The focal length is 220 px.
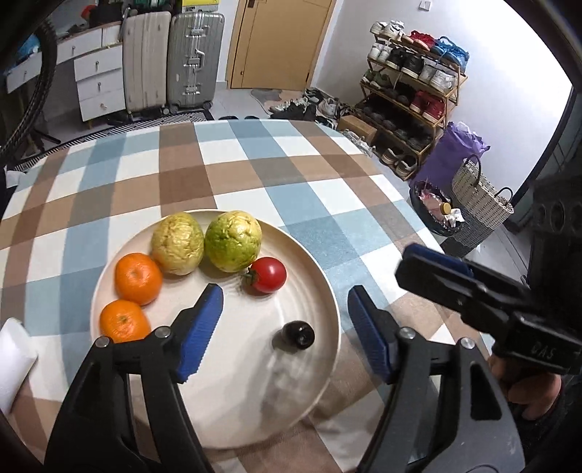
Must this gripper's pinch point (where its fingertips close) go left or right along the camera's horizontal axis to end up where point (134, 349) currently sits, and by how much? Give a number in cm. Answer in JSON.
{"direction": "left", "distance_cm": 5.8}

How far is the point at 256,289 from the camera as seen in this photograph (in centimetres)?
20.6

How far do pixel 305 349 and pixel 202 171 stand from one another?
28.0cm

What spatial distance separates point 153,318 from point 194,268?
65 mm

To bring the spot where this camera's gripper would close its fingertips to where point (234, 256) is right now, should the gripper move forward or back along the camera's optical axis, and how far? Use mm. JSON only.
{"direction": "forward", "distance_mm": 62}

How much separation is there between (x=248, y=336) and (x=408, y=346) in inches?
6.10

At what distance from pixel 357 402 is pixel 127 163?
45.9 centimetres

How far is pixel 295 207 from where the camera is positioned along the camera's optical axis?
0.314m

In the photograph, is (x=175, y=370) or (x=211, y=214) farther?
(x=211, y=214)

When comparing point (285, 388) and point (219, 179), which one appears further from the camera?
point (219, 179)

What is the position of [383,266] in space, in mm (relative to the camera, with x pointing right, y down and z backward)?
(135, 51, -281)

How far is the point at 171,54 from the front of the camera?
3.737 feet

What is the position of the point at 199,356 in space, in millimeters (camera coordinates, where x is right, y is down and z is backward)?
(-36, 53, -77)

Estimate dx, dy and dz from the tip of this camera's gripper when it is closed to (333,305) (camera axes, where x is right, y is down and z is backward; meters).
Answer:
(0.045, 0.037, -0.066)

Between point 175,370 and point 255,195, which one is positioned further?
point 255,195

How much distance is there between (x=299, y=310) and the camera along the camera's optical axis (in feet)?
0.688

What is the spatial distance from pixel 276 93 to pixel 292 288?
103.24 inches

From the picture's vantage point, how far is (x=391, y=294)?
0.837 feet

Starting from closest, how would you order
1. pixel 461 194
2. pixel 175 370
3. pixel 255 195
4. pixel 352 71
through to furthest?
pixel 175 370
pixel 255 195
pixel 461 194
pixel 352 71

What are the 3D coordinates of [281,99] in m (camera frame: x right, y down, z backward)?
(-0.037, -1.420, -2.163)

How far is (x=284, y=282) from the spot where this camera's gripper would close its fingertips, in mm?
85

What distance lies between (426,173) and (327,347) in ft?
5.111

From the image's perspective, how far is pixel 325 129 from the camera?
52.3 centimetres

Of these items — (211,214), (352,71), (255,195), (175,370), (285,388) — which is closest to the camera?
(175,370)

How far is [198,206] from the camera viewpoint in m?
0.275

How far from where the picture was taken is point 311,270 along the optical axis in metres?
0.223

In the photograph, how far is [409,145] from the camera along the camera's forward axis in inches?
54.76
